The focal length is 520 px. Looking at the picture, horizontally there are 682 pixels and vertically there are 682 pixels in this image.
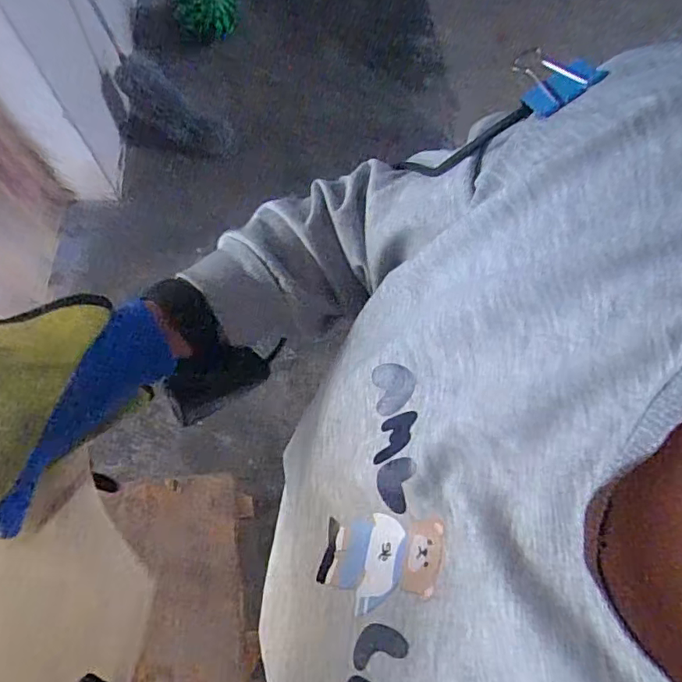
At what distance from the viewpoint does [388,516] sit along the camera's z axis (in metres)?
0.241

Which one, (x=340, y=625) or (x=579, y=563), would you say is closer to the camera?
(x=579, y=563)

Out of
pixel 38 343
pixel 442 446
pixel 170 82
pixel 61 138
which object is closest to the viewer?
pixel 442 446

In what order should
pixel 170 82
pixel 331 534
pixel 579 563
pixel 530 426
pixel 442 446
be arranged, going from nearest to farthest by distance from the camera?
pixel 579 563 → pixel 530 426 → pixel 442 446 → pixel 331 534 → pixel 170 82

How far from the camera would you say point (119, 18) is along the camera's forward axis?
1329mm

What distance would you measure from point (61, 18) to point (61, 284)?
64.2 centimetres

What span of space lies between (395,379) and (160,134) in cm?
149.4

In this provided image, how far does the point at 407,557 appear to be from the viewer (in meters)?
0.225

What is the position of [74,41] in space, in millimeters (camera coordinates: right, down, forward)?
(-619, -695, 1205)

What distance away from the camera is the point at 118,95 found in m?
1.384

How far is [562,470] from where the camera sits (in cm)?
18.1

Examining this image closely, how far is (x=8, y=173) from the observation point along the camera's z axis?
4.024 feet

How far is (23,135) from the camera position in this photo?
3.987 feet

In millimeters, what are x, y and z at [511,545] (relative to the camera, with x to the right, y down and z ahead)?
(61, 74, 187)

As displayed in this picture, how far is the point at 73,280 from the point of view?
144.2cm

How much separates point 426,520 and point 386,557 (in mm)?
28

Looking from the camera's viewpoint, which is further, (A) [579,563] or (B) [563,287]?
(B) [563,287]

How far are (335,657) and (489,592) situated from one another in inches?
3.52

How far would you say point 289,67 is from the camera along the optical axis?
1.262m

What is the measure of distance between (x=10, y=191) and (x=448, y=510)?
1368 mm

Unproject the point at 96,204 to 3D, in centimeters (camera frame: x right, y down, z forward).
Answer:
(-67.7, -37.9, 143.6)

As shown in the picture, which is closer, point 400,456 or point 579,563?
point 579,563
